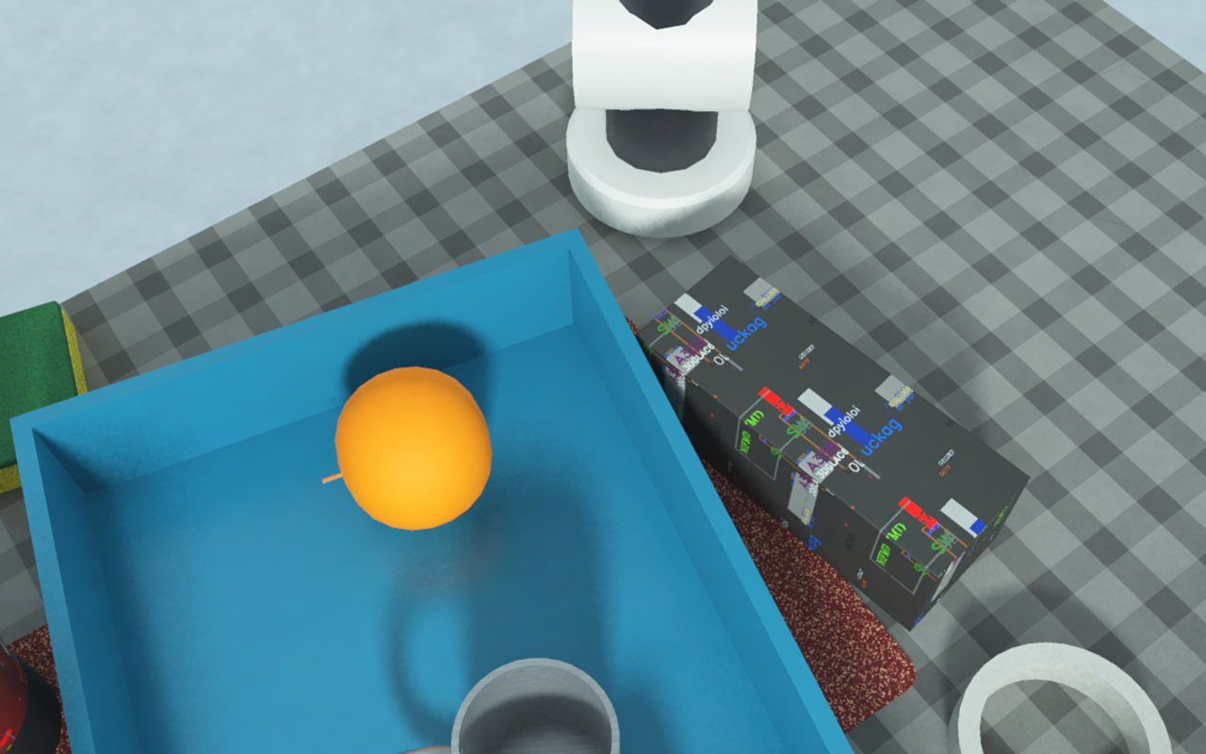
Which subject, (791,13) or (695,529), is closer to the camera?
(695,529)

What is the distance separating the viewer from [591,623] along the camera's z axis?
62.5 centimetres

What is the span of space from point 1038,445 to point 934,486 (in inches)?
4.80

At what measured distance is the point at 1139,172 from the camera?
2.563ft

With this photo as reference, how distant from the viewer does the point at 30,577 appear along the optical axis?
648 mm

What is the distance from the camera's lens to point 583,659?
615 millimetres

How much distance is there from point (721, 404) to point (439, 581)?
0.557 feet

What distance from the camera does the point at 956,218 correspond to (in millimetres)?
765

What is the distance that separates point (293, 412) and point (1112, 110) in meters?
0.549

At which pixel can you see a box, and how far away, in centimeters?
(829,440), 60.2 centimeters

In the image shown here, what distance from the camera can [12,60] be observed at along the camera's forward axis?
177.7 centimetres

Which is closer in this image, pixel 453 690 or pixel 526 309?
pixel 453 690

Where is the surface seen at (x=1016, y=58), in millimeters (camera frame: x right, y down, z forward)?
(277, -213, 837)

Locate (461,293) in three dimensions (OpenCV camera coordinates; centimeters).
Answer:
(-7.5, -4.4, 66.0)

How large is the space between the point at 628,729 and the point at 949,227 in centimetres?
36.5

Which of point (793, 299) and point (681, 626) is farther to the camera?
point (793, 299)

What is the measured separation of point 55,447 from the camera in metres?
0.628

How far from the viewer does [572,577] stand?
0.639 meters
